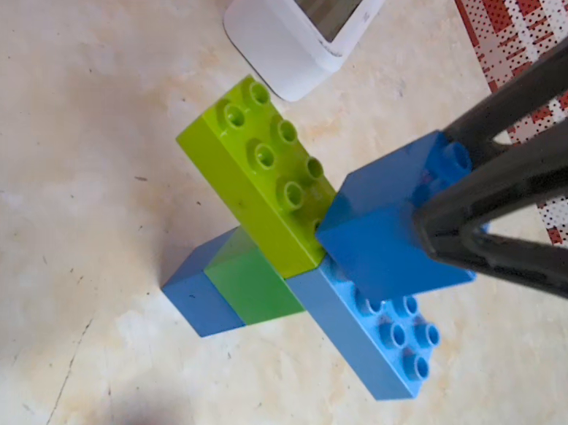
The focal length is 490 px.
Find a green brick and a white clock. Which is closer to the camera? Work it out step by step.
Green brick: pixel (239, 141), depth ≈ 16.5 cm
White clock: pixel (302, 11), depth ≈ 30.0 cm
Depths: 16.5 < 30.0
Answer: green brick
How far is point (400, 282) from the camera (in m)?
0.156
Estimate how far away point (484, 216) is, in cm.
11.7
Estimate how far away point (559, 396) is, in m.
0.470
